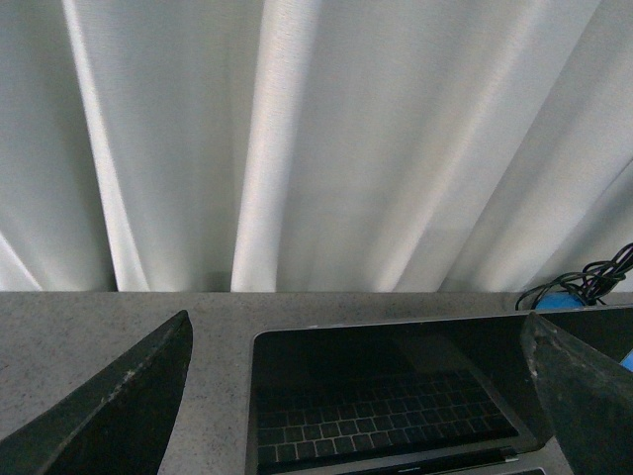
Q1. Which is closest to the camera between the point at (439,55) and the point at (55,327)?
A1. The point at (439,55)

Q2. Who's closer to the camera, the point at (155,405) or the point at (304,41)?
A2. The point at (155,405)

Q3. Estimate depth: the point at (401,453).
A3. 36.6 cm

